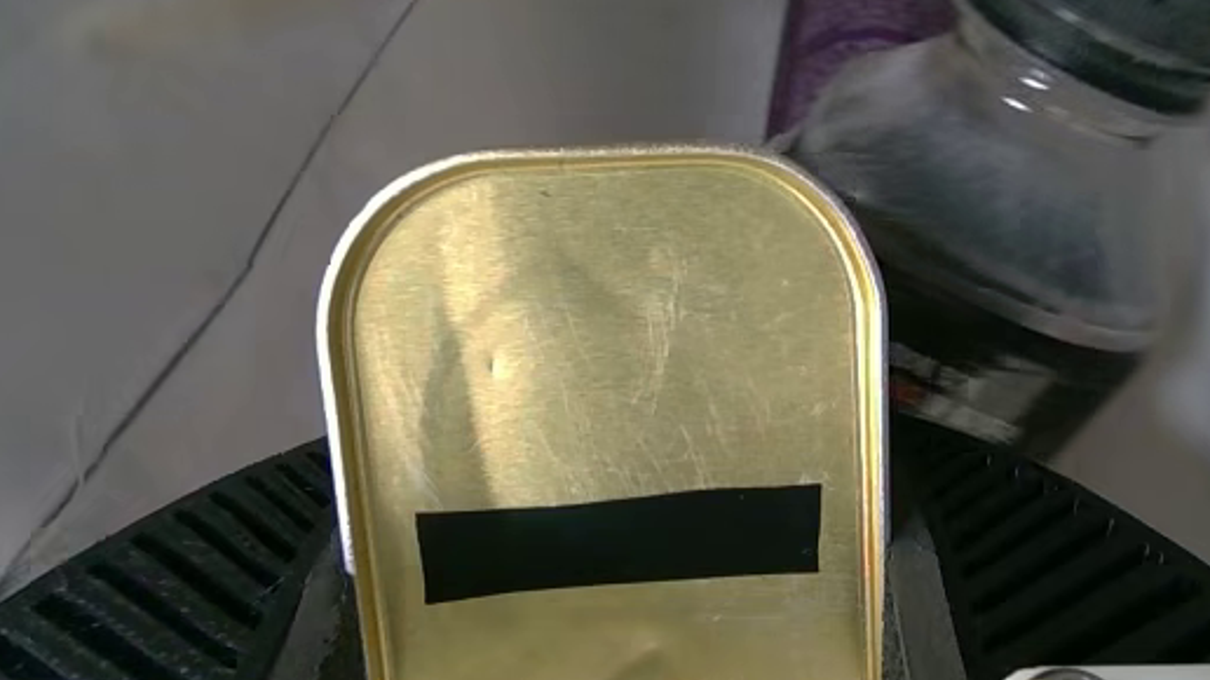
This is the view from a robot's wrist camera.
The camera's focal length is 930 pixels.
depth of the tin at (x=603, y=359)
[inches] Answer: The camera is 3.6 inches from the tin at (x=603, y=359).
Before I go further, how long is the black strip at (x=760, y=531) in inches? Answer: Maybe 1.6 inches.
